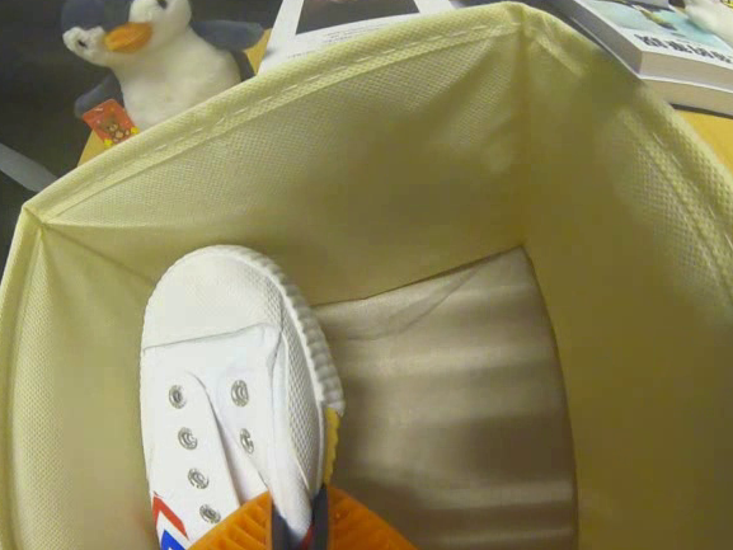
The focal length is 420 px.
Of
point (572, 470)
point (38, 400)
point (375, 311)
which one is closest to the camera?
point (38, 400)

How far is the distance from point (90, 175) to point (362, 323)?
0.555 ft

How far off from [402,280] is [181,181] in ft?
0.449

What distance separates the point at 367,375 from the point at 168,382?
122 mm

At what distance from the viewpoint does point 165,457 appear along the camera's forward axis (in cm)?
12.2

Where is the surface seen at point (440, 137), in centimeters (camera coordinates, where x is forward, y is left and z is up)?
(12.8, -2.5, 5.1)

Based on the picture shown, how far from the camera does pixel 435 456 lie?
0.202 metres

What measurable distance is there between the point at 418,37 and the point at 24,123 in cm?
85.3

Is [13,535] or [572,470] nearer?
[13,535]

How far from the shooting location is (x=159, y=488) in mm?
119

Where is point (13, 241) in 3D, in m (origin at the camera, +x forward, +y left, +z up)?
(0.106, 0.119, 0.019)

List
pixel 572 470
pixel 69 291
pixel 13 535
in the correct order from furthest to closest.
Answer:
pixel 572 470 > pixel 69 291 > pixel 13 535

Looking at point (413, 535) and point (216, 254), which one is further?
point (413, 535)

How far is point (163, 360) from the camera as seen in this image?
0.448ft

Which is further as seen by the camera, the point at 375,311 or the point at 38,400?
the point at 375,311

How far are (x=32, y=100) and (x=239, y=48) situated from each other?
1.875 feet

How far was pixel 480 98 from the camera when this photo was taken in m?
0.114

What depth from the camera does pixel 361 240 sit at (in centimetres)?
17.6

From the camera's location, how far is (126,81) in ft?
0.859

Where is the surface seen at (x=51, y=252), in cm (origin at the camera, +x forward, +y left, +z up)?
(11.9, 11.1, 1.4)

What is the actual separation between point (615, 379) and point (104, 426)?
0.190m

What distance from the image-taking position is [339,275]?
8.00 inches

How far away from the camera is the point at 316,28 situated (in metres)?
0.299
